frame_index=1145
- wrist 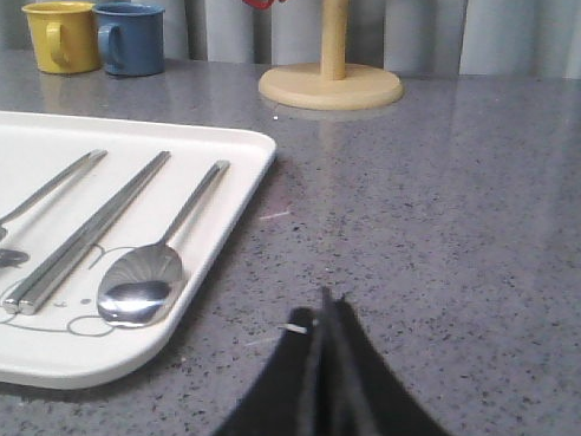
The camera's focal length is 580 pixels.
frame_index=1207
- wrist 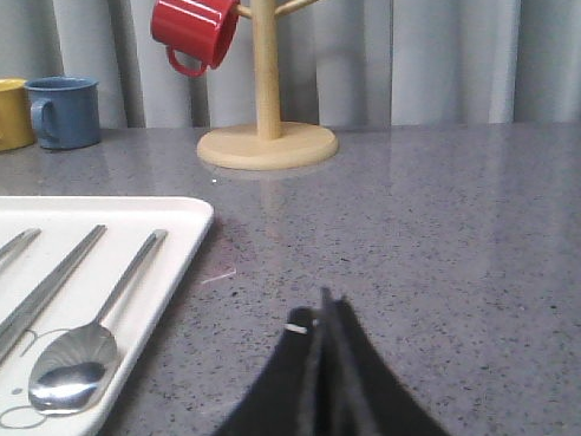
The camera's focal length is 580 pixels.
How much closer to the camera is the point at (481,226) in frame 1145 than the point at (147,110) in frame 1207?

40.1 cm

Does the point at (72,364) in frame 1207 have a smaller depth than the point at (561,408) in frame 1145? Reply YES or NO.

NO

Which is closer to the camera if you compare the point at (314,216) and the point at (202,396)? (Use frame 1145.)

the point at (202,396)

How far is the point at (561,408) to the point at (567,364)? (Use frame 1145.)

2.6 cm

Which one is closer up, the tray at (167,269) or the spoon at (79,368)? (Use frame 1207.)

the spoon

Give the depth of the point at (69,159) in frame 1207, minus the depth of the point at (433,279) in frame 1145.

31.9 cm

